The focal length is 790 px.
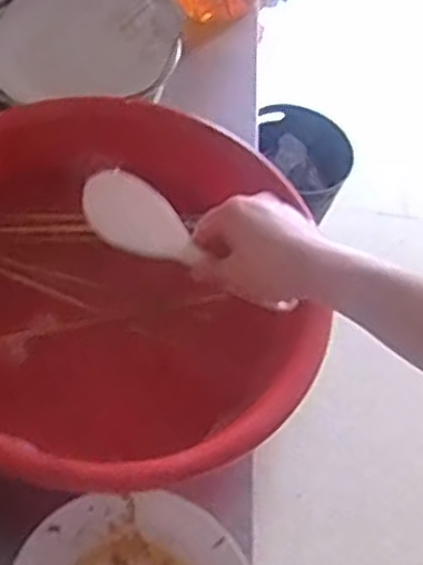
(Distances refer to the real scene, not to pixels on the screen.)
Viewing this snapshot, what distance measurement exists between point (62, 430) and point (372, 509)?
91.7cm

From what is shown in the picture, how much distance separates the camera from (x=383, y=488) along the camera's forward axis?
1508 mm

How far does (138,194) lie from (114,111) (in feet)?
0.566

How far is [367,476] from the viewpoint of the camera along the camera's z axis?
4.975 ft

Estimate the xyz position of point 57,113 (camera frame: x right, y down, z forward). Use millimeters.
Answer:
(-136, -149, 680)

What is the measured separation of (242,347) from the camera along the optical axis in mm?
701

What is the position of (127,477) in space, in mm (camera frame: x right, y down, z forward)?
(-60, 137, 555)

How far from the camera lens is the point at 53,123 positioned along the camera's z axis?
0.680 m

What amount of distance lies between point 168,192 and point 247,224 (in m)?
0.217

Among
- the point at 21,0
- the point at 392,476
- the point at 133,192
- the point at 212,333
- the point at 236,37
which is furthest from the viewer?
the point at 392,476

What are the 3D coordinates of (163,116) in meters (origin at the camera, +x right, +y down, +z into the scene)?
(-0.044, -0.147, 0.696)

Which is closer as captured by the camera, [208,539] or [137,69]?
[208,539]

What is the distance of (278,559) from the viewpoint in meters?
1.377

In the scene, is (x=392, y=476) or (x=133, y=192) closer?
(x=133, y=192)

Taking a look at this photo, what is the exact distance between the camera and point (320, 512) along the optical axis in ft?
4.676

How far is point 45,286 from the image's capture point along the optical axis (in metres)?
0.645

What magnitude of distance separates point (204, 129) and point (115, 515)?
1.099 ft

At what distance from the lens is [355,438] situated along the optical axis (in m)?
1.524

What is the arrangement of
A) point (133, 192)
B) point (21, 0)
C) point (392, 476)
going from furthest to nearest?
point (392, 476) → point (21, 0) → point (133, 192)

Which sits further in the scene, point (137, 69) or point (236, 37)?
point (236, 37)

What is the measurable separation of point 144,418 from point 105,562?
0.178 m

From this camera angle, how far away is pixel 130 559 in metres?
0.591

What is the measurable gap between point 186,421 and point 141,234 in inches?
9.31
